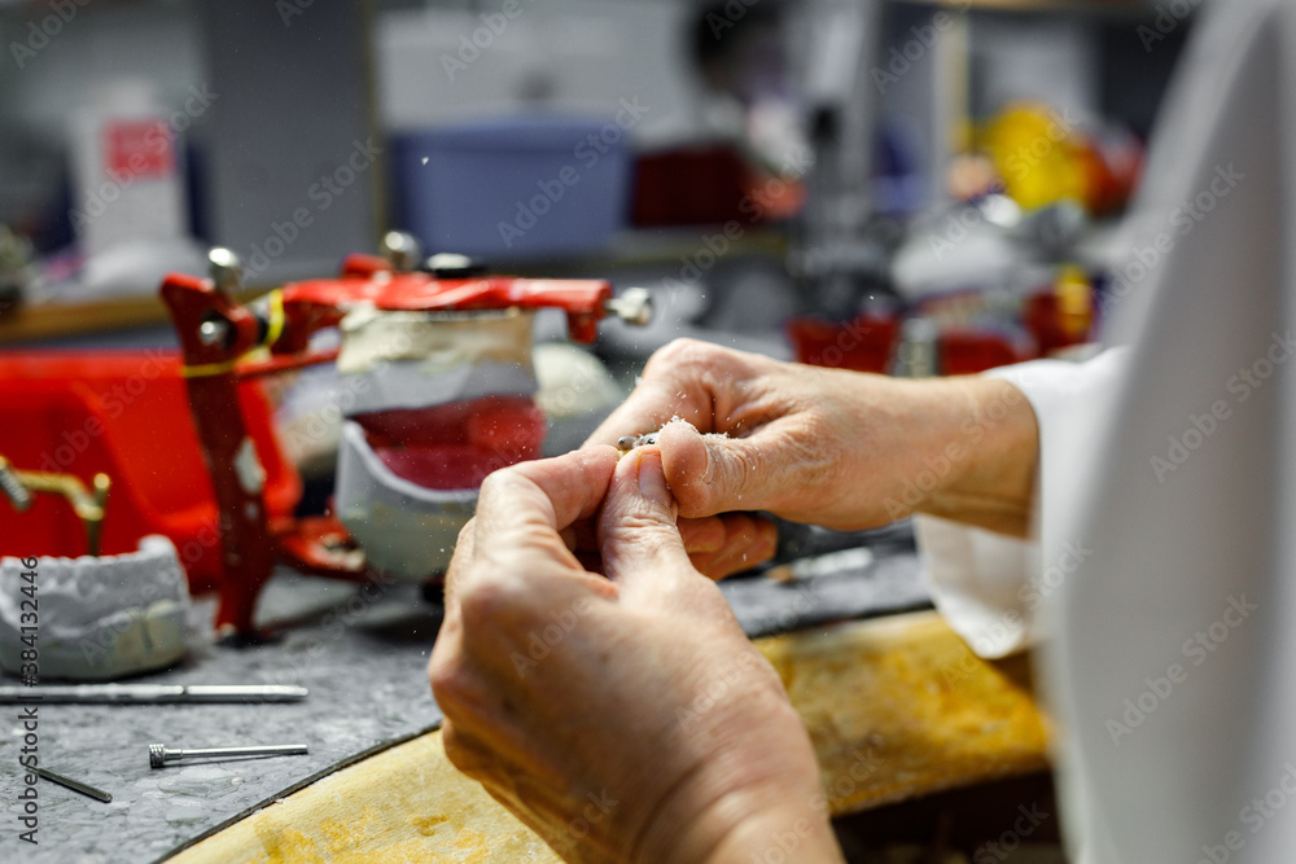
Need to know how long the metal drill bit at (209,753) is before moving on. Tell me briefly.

I make the metal drill bit at (209,753) about 0.043 meters.

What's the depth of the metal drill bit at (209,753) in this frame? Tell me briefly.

The metal drill bit at (209,753) sits about 0.428 meters away.

